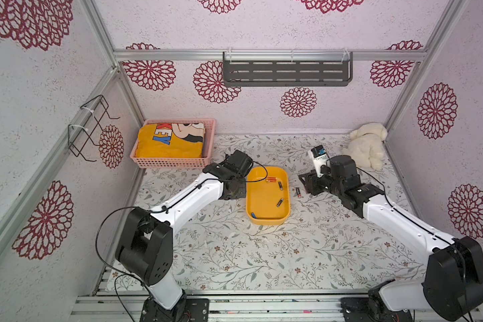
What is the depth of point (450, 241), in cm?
45.3
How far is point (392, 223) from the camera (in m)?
0.531
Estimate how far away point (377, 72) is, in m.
1.040
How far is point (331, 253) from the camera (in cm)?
87.4
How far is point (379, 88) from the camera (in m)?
1.096
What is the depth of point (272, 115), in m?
1.212
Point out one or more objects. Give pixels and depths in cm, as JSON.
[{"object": "yellow folded cartoon shirt", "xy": [186, 140], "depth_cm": 112.6}, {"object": "pink plastic basket", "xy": [160, 143], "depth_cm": 108.9}]
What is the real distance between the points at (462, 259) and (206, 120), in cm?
103.5
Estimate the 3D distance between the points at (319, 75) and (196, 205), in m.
0.701
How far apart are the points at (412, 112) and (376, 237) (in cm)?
57.1
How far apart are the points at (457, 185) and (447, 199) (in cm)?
7.0
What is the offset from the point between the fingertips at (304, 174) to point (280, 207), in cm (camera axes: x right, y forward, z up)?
-7.2, 12.3, -13.8
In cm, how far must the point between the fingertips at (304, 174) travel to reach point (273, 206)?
21.0
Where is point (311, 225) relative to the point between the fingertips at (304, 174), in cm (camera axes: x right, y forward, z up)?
4.2, 7.8, -19.9
